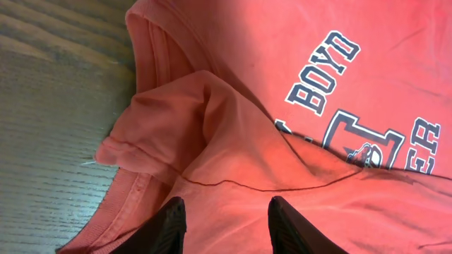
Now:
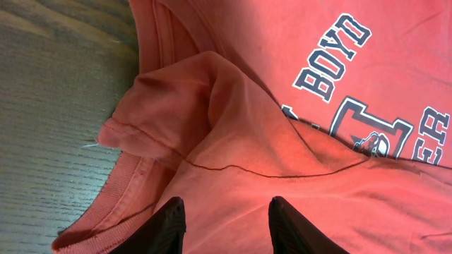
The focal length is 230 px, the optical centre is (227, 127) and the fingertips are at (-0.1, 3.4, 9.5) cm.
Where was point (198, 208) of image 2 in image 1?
[194, 223]
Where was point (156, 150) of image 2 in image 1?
[153, 166]
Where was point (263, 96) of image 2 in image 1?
[256, 112]
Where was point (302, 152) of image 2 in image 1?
[295, 165]
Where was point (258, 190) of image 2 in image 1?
[252, 204]
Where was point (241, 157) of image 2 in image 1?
[236, 172]
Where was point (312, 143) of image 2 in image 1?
[305, 156]
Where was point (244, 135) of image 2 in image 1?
[237, 150]
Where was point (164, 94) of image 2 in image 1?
[160, 112]
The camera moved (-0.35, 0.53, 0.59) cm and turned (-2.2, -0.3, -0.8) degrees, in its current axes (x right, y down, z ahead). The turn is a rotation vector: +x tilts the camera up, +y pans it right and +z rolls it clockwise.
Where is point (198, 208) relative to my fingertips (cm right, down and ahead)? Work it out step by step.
Same point in image 1: (194, 223)
Lens distortion: small
Without the rotation = (194, 223) rotated by (2.2, 0.3, 0.8) degrees = (194, 212)
Disparity in x = 194 - 198 = -4 px, too small to triangulate
Estimated depth ~ 16.3 cm
Right of the camera = (x - centre x) * depth / focal length = (198 - 227) * 16.3 / 230 = -2.1 cm
Down from the camera = (y - centre y) * depth / focal length = (208 - 127) * 16.3 / 230 = 5.7 cm
Offset = (right, down, depth) - fingertips = (-2.1, 5.7, 16.3) - (-0.1, 3.4, 9.5) = (-2.0, 2.3, 6.8) cm
If I closed now, would that point be between the fingertips? no
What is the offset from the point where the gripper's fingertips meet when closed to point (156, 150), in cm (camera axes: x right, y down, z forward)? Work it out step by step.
Same point in image 1: (153, 166)
Lens distortion: small
Without the rotation = (153, 166) rotated by (2.2, 0.3, 0.8) degrees = (154, 156)
Disparity in y = 156 - 150 = 6 px, too small to triangulate
Estimated depth ~ 16.2 cm
Right of the camera = (x - centre x) * depth / focal length = (156 - 227) * 16.2 / 230 = -5.0 cm
Down from the camera = (y - centre y) * depth / focal length = (150 - 127) * 16.2 / 230 = 1.6 cm
Offset = (right, down, depth) - fingertips = (-5.0, 1.6, 16.2) - (-0.1, 3.4, 9.5) = (-4.9, -1.8, 6.7) cm
If I closed now, would that point be between the fingertips? no
